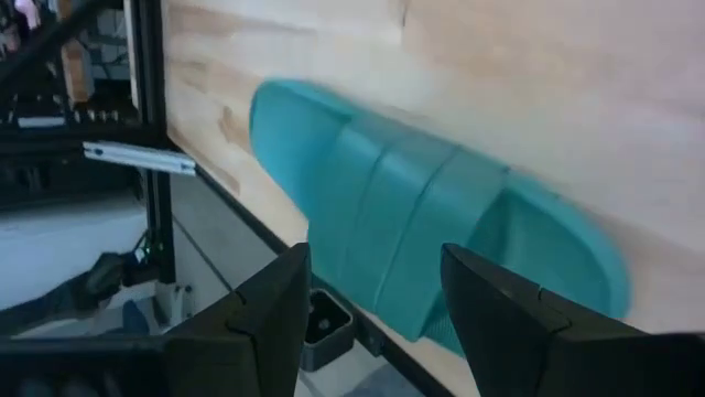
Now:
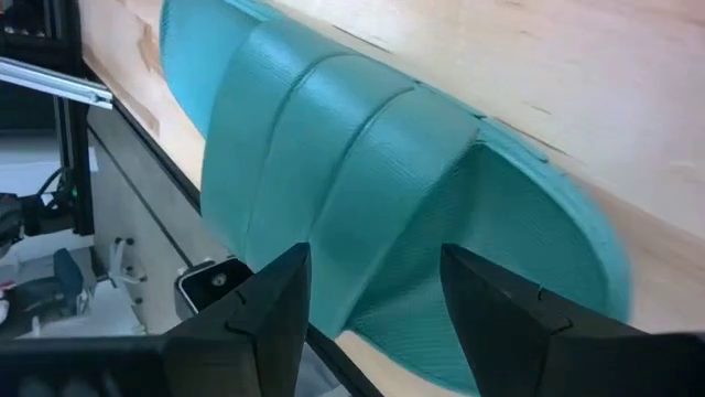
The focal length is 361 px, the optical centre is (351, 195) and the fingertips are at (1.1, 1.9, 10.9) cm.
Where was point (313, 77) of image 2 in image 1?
[387, 159]
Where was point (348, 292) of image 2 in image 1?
[422, 305]
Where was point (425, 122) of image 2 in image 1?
[468, 179]
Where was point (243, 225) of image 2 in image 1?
[341, 260]
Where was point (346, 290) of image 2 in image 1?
[420, 304]
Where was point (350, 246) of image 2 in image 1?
[423, 268]
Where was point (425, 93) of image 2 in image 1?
[464, 156]
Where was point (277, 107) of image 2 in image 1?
[364, 183]
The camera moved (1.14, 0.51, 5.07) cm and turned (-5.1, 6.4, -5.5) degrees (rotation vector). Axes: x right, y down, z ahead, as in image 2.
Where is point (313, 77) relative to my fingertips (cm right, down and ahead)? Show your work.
Match in image 1: (387, 159)
Lens distortion: small
Without the rotation = (387, 159) rotated by (5.1, -6.4, 5.5) degrees = (352, 128)
Disparity in y = 128 - 77 = 51 px
Pixels from centre = 128 - 195 = -67 px
Depth = (focal length × move down - pixels from centre × move ahead) / disparity = (361 × 0.51 - (-67) × 5.07) / 51 = (184.11 - (-339.69)) / 51 = 523.8 / 51 = 10.3 cm
Right of the camera = (x - centre x) × depth / focal length = (313 - 351) × 10.3 / 361 = -1.1 cm
Down from the camera = (y - centre y) × depth / focal length = (77 - 195) × 10.3 / 361 = -3.4 cm
Offset = (right, down, depth) - fingertips = (-1.1, -3.4, 10.3) - (1.1, 1.9, 10.9) = (-2.2, -5.3, -0.6) cm
Between the fingers? no
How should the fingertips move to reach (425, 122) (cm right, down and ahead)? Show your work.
Match in image 1: (468, 179)
Lens distortion: small
Without the rotation = (468, 179) rotated by (5.1, -6.4, 5.5) degrees = (428, 157)
Disparity in y = 157 - 122 = 35 px
Pixels from centre = 157 - 195 = -38 px
Depth = (focal length × move down - pixels from centre × move ahead) / disparity = (361 × 0.51 - (-38) × 5.07) / 35 = (184.11 - (-192.66)) / 35 = 376.77 / 35 = 10.8 cm
Right of the camera = (x - centre x) × depth / focal length = (425 - 351) × 10.8 / 361 = 2.2 cm
Down from the camera = (y - centre y) × depth / focal length = (122 - 195) × 10.8 / 361 = -2.2 cm
Offset = (right, down, depth) - fingertips = (2.2, -2.2, 10.8) - (1.1, 1.9, 10.9) = (1.1, -4.1, -0.1) cm
Between the fingers? no
